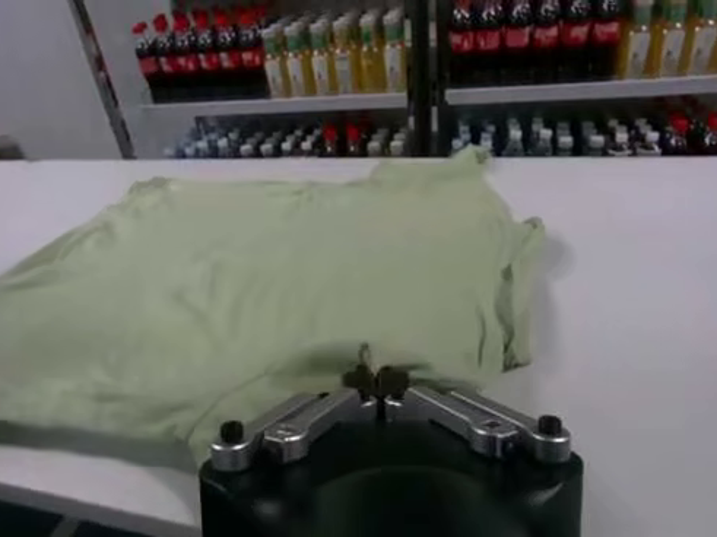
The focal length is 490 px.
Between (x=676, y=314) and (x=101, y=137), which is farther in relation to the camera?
(x=101, y=137)

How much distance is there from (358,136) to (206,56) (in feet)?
1.714

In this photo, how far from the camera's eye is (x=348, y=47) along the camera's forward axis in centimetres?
138.8

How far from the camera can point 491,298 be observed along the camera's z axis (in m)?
0.421

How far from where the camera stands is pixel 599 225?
51.7cm

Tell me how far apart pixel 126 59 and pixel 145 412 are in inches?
72.91

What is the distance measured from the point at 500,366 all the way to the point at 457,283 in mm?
107

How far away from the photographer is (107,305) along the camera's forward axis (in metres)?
0.478

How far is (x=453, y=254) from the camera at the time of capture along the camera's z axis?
489 mm

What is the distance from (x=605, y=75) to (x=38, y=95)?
101.37 inches

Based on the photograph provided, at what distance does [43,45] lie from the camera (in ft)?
7.533

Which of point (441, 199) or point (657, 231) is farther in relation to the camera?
point (441, 199)

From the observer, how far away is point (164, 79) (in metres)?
1.559

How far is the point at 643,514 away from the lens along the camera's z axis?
0.864 feet

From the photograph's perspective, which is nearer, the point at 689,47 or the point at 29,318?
the point at 29,318

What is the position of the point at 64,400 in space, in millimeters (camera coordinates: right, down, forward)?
(-225, 102, 370)

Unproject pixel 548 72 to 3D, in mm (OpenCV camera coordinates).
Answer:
(513, -530, 1301)
